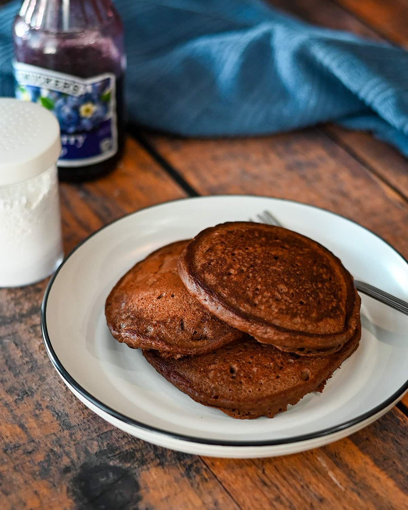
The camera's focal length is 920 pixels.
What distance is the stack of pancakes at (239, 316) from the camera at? 47 centimetres
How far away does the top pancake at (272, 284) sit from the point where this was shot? 49 centimetres
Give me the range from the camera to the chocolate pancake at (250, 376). 48 centimetres
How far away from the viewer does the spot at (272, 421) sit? 48 centimetres
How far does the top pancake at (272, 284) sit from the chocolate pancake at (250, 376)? 5 centimetres
